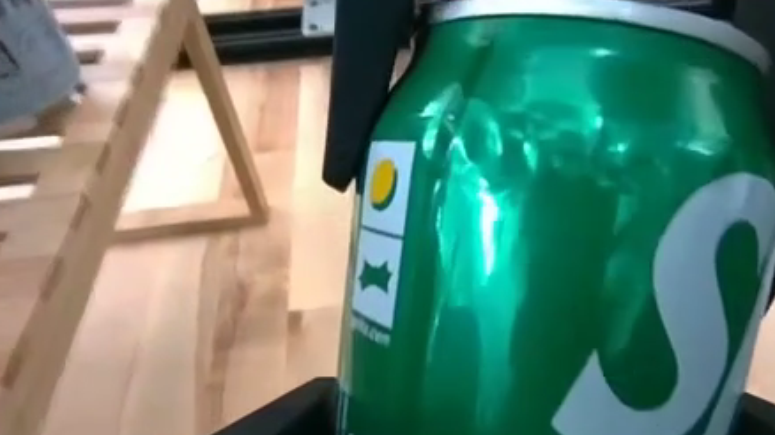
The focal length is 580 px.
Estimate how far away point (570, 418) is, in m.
0.07
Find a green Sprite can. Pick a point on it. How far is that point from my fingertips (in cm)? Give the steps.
Where the fingertips would meet: pixel (520, 404), depth ≈ 11.0 cm
Green Sprite can: pixel (570, 213), depth ≈ 6.4 cm
Forward = object depth − fingertip depth = 6.4 − 11.0 = -4.6 cm
Right of the fingertips ≈ 0.1 cm
Down from the fingertips ≈ -2.9 cm
Total distance = √(forward² + right² + down²) = √((-4.6)² + 0.1² + (-2.9)²) = 5.4 cm
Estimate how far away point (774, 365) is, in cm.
32.6
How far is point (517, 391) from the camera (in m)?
0.07
